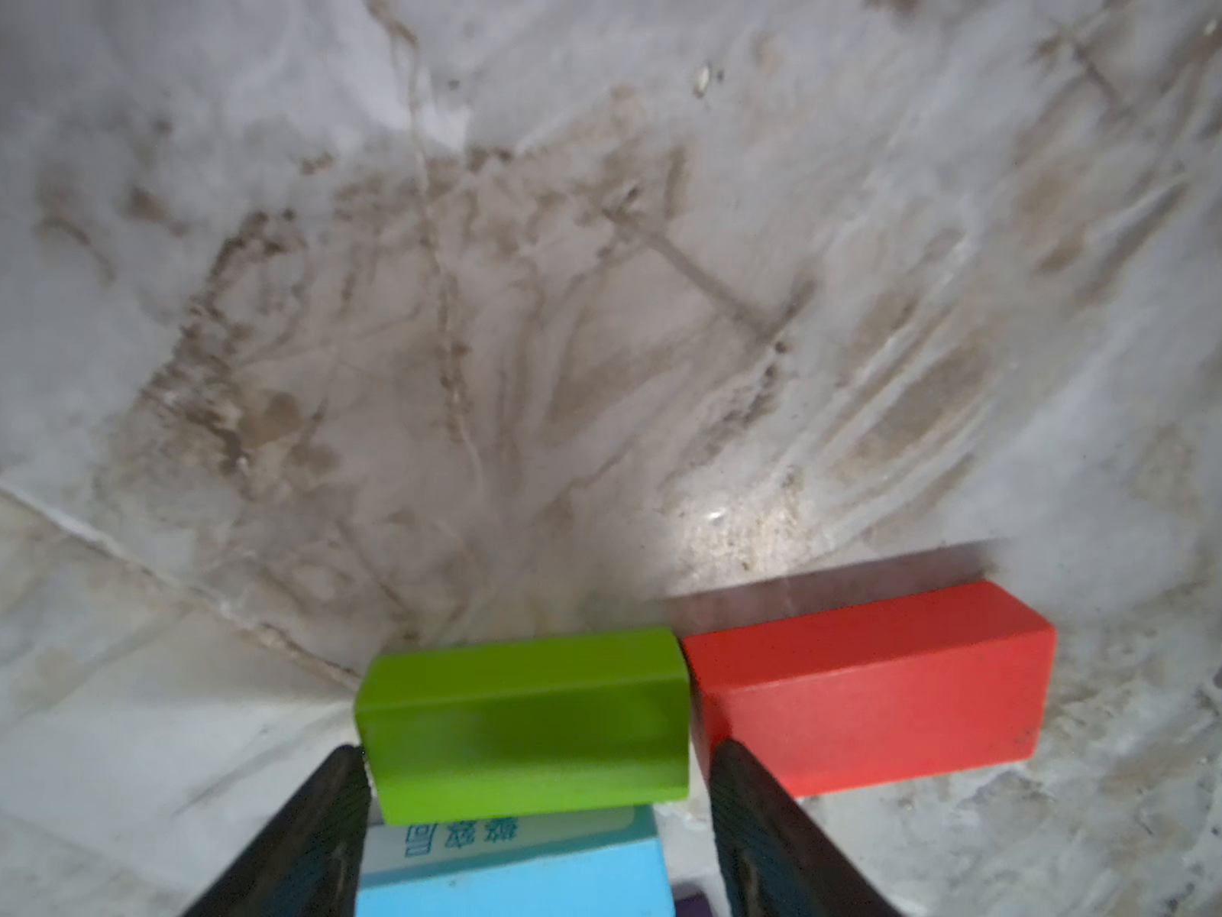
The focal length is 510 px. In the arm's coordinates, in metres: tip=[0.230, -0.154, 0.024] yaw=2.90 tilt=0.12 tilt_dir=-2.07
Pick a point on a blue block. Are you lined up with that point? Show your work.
Blue block: pixel (514, 885)
Where the gripper would land: (539, 766)
Offset right in the picture: about -0.004 m
Offset up in the picture: about -0.033 m
Picture right, in the arm's axes = (cos(yaw), sin(yaw)) = (cos(2.90), sin(2.90)) = (-0.971, 0.239)
Picture up, in the arm's axes = (-sin(yaw), cos(yaw)) = (-0.239, -0.971)
Move = offset right * picture right + offset up * picture up = -0.004 * (-0.971, 0.239) + (-0.033) * (-0.239, -0.971) = (0.012, 0.031) m
Goal = tip + move = (0.230, -0.154) + (0.012, 0.031) = (0.242, -0.123) m
Distance to move = sqrt(0.012^2 + 0.031^2) = 0.033 m
Lined up (within 0.02 m)? 0.033 >= 0.02, so no
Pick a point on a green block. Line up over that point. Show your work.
Green block: pixel (522, 714)
Where the gripper would land: (539, 766)
Offset right in the picture: about -0.003 m
Offset up in the picture: about 0.012 m
Picture right, in the arm's axes = (cos(yaw), sin(yaw)) = (cos(2.90), sin(2.90)) = (-0.971, 0.239)
Picture up, in the arm's axes = (-sin(yaw), cos(yaw)) = (-0.239, -0.971)
Move = offset right * picture right + offset up * picture up = -0.003 * (-0.971, 0.239) + 0.012 * (-0.239, -0.971) = (0.000, -0.012) m
Goal = tip + move = (0.230, -0.154) + (0.000, -0.012) = (0.230, -0.166) m
Distance to move = sqrt(0.000^2 + (-0.012)^2) = 0.012 m
Lined up before the move (within 0.02 m)? 0.012 < 0.02, so yes
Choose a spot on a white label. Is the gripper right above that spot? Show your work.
White label: pixel (514, 837)
Where the gripper would land: (539, 766)
Offset right in the picture: about -0.004 m
Offset up in the picture: about -0.025 m
Picture right, in the arm's axes = (cos(yaw), sin(yaw)) = (cos(2.90), sin(2.90)) = (-0.971, 0.239)
Picture up, in the arm's axes = (-sin(yaw), cos(yaw)) = (-0.239, -0.971)
Move = offset right * picture right + offset up * picture up = -0.004 * (-0.971, 0.239) + (-0.025) * (-0.239, -0.971) = (0.010, 0.023) m
Goal = tip + move = (0.230, -0.154) + (0.010, 0.023) = (0.240, -0.131) m
Distance to move = sqrt(0.010^2 + 0.023^2) = 0.025 m
Lined up (within 0.02 m)? 0.025 >= 0.02, so no
